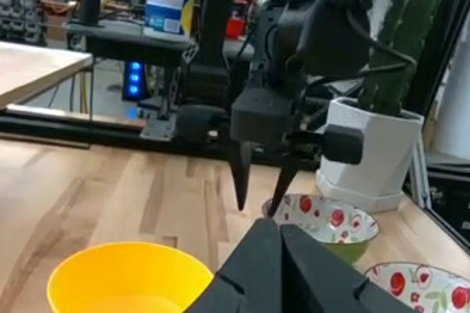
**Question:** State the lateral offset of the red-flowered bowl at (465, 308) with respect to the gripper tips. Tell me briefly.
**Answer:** Approximately 17.7 centimetres right.

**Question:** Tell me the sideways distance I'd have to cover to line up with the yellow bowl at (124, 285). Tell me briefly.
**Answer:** 11.7 centimetres left.

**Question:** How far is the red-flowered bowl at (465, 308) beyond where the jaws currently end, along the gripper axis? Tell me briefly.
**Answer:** Close to 22.1 centimetres.

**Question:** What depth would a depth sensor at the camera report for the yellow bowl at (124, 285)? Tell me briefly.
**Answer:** About 40.5 centimetres.

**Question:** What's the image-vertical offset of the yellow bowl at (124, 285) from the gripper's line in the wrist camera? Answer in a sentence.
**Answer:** It's 18.6 centimetres down.

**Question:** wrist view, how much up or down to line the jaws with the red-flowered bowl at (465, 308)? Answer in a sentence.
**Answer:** Move 19.0 centimetres down.

